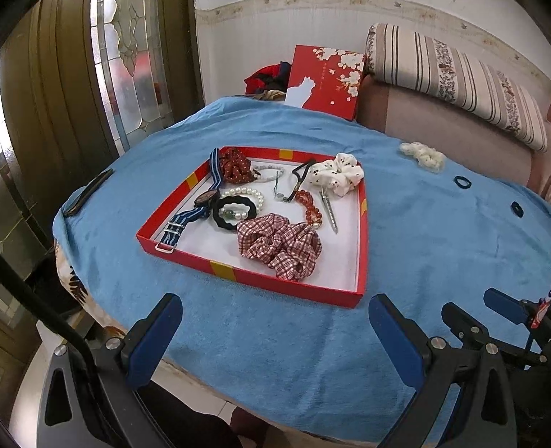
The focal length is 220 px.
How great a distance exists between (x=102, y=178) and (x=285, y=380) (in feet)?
1.807

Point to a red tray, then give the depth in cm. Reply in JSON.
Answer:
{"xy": [288, 284], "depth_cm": 19.7}

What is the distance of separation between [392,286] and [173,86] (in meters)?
1.202

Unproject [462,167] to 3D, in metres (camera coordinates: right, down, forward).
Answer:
(0.569, -0.177, 0.480)

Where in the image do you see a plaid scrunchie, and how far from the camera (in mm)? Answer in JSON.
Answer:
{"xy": [281, 244], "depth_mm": 220}

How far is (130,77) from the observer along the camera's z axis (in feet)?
2.111

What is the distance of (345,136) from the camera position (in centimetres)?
53.0

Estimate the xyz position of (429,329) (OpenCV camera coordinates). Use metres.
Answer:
(0.164, 0.110, 0.172)

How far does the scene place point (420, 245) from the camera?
0.261 m

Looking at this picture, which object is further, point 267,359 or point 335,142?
point 335,142

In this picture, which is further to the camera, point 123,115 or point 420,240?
point 123,115

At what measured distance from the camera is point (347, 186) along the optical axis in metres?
0.319

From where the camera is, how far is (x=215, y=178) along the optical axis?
35.3 cm

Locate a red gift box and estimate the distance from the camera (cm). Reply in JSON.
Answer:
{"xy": [324, 81], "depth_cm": 58.4}

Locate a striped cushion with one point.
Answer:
[458,76]

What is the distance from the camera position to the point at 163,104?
2.888ft

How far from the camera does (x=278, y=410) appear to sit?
0.136 metres

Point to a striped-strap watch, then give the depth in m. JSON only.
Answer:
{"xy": [192, 216], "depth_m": 0.255}

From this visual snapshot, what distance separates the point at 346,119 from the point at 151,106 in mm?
868

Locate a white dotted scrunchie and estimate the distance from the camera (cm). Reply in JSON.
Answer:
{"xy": [337, 173], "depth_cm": 31.0}

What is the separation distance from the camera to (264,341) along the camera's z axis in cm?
18.1

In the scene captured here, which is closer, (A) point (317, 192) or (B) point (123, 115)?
(A) point (317, 192)

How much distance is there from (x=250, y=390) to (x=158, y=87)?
3.823ft
